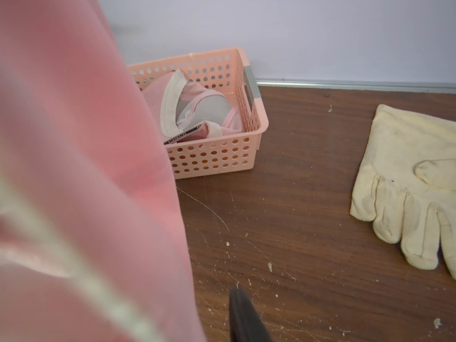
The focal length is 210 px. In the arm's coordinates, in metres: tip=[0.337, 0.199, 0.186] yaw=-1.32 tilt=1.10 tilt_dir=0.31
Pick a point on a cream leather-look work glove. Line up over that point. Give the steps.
Cream leather-look work glove: at (417, 187)
Going straight down, the gripper lands at: (220, 327)
Error right in the picture ~ 0.277 m
Error up in the picture ~ 0.148 m
Picture right, in the arm's axes = (cos(yaw), sin(yaw)) = (cos(-1.32), sin(-1.32)) = (0.248, -0.969)
Picture up, in the arm's axes = (-sin(yaw), cos(yaw)) = (0.969, 0.248)
Move = error right * picture right + error up * picture up = 0.277 * (0.248, -0.969) + 0.148 * (0.969, 0.248) = (0.212, -0.232) m
Target = tip + move = (0.337, 0.199) + (0.212, -0.232) = (0.549, -0.033) m
Length of the move = sqrt(0.212**2 + (-0.232)**2) = 0.314 m
Lined up before the move (within 0.02 m)? 0.314 >= 0.02, so no
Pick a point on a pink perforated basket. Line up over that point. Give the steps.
Pink perforated basket: at (219, 69)
Going straight down, the gripper lands at: (220, 327)
Error right in the picture ~ 0.023 m
Error up in the picture ~ 0.387 m
Picture right, in the arm's axes = (cos(yaw), sin(yaw)) = (cos(-1.32), sin(-1.32)) = (0.248, -0.969)
Picture up, in the arm's axes = (-sin(yaw), cos(yaw)) = (0.969, 0.248)
Move = error right * picture right + error up * picture up = 0.023 * (0.248, -0.969) + 0.387 * (0.969, 0.248) = (0.381, 0.074) m
Target = tip + move = (0.337, 0.199) + (0.381, 0.074) = (0.718, 0.273) m
Length of the move = sqrt(0.381**2 + 0.074**2) = 0.388 m
Lined up before the move (within 0.02 m)? 0.388 >= 0.02, so no
